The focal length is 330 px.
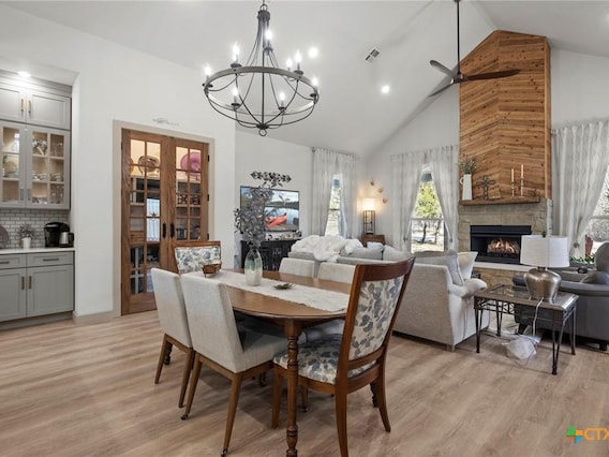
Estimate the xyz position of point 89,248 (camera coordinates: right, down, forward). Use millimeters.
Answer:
(-2502, 232, 3958)

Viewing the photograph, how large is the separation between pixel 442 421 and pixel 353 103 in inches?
232

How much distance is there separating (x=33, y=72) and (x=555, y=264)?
5.59 m

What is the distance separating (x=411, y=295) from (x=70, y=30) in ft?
15.4

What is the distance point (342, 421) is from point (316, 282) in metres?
1.11

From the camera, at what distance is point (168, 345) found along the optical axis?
2.62 metres

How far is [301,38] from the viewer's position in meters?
4.78

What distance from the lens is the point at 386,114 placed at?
291 inches

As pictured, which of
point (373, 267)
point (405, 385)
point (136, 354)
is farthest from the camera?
point (136, 354)

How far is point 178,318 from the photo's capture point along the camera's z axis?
2173 millimetres

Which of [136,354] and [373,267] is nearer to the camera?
[373,267]

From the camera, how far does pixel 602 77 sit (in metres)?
5.58

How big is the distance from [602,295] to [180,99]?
5.28m

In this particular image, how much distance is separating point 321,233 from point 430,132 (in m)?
3.48

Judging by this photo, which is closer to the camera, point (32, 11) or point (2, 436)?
point (2, 436)

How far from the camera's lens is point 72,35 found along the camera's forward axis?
3.81 m

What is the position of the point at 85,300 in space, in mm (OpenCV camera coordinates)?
(-2526, 836, 3919)

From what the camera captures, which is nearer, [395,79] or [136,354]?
[136,354]

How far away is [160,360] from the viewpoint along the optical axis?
8.29 feet

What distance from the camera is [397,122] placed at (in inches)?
309

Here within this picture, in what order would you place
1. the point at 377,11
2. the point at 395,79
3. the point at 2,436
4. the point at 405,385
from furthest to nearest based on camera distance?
the point at 395,79 → the point at 377,11 → the point at 405,385 → the point at 2,436

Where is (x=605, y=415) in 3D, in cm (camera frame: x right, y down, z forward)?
(189, 118, 204)

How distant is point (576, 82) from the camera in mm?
5840
